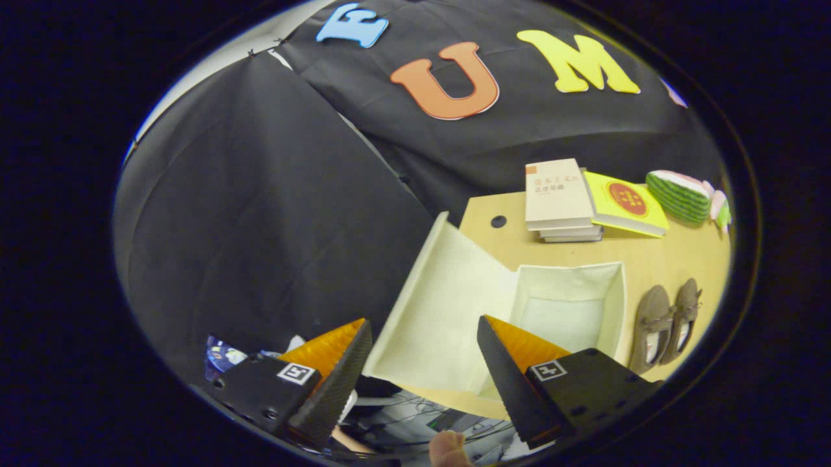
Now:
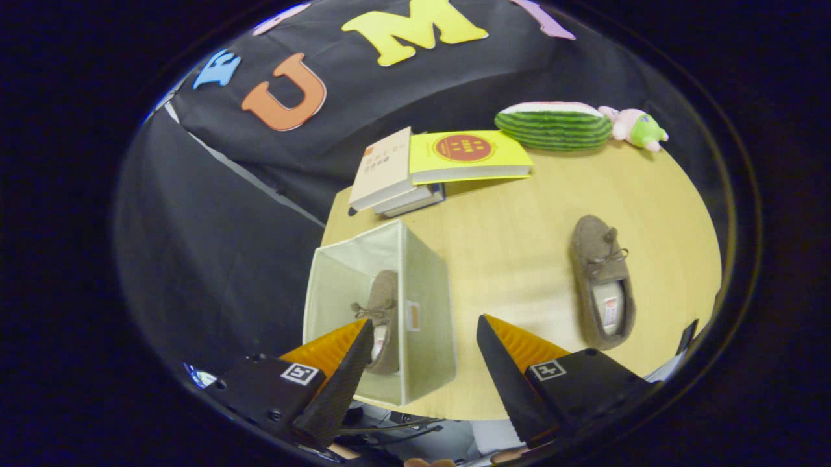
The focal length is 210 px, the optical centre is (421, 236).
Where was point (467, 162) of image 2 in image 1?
[634, 215]
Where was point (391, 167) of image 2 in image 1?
[569, 197]
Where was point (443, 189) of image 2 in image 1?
[604, 231]
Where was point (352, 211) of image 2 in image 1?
[497, 223]
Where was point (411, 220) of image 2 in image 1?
[570, 251]
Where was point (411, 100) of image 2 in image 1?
[578, 133]
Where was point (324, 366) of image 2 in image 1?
on the gripper
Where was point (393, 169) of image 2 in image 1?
[573, 201]
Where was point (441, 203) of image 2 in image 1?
[597, 243]
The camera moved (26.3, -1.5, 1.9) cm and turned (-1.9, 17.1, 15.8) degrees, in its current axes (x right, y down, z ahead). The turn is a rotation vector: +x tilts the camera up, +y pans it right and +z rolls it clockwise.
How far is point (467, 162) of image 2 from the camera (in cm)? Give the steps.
In image 1: (634, 215)
Lens distortion: too large to triangulate
Estimated depth ≈ 39.4 cm
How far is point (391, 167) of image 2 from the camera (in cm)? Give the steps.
In image 1: (569, 197)
Lens distortion: too large to triangulate
Estimated depth ≈ 45.2 cm
